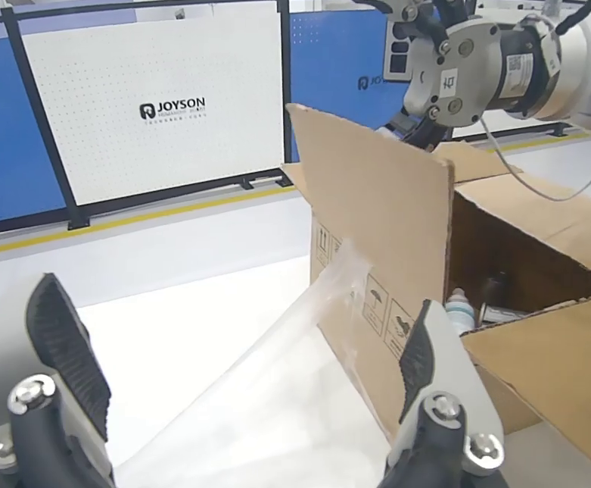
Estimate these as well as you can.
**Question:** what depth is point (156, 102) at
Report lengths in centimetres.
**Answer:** about 217.7 centimetres

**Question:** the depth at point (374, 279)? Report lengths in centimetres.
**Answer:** about 31.8 centimetres

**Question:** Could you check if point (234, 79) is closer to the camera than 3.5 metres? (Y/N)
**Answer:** Y

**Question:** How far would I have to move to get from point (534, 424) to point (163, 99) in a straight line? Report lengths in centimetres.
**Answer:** about 235.2 centimetres

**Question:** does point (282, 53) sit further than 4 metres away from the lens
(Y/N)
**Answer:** N

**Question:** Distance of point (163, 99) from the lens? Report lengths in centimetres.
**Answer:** about 219.1 centimetres

